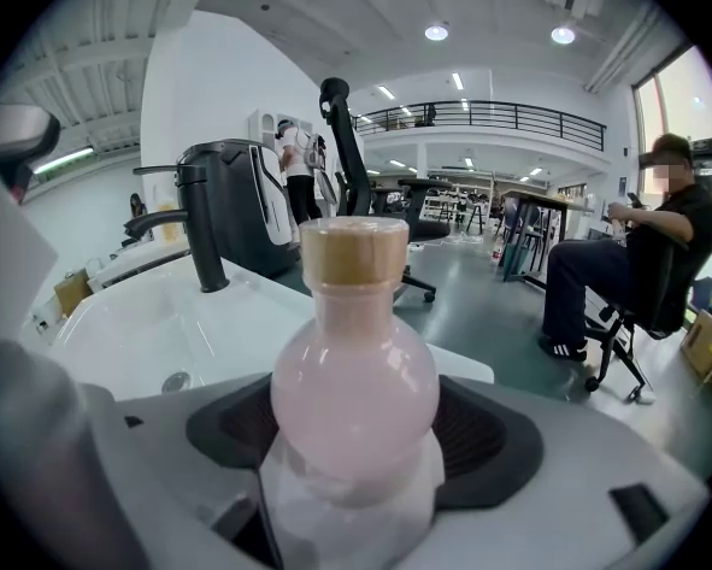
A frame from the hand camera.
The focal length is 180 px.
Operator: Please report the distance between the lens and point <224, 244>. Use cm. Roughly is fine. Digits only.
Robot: 101
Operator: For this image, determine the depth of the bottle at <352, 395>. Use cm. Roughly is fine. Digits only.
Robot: 6
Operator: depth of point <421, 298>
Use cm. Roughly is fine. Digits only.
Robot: 111
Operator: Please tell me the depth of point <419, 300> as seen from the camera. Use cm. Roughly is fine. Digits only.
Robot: 109
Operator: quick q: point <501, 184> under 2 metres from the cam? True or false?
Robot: false
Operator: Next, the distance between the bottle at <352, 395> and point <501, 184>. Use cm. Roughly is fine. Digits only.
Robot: 689
